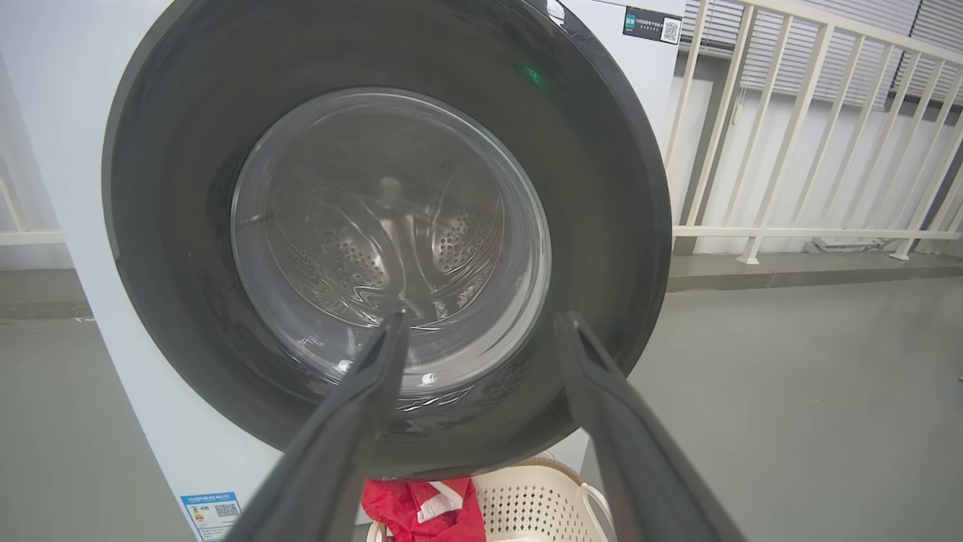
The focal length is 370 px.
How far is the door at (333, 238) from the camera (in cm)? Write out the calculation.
Real size ≈ 49.2 cm
Endpoints: (108, 238), (670, 238)
Size in the image = 670 - 108 = 562 px
Distance = focal length × real size / size in the image = 370 × 49.2 / 562 = 32.4 cm
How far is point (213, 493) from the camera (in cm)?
48.5
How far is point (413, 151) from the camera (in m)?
0.373
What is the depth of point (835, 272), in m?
1.738
